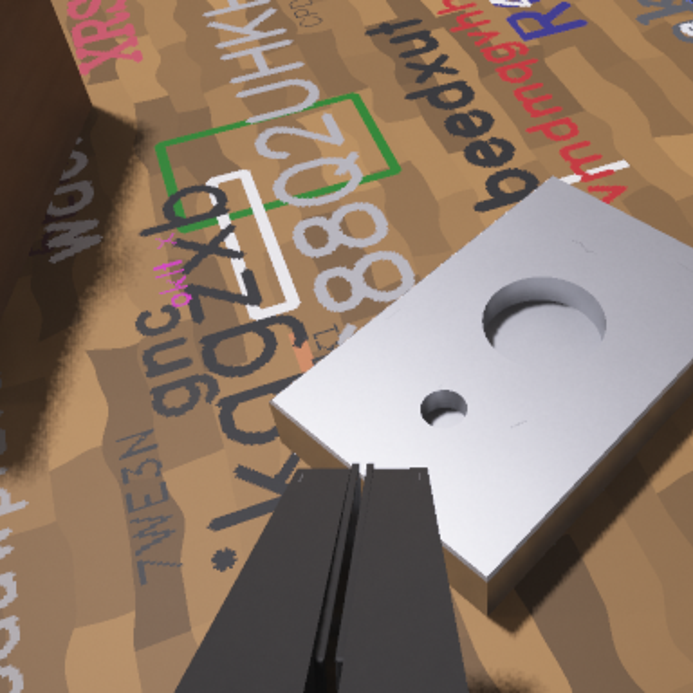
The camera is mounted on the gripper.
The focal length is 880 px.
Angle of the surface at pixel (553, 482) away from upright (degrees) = 90 deg
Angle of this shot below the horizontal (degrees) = 49 deg
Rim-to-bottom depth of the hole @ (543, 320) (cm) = 0.7 centimetres
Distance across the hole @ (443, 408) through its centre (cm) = 0.8 centimetres
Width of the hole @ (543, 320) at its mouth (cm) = 2.3 centimetres
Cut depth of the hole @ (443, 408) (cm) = 0.5 centimetres
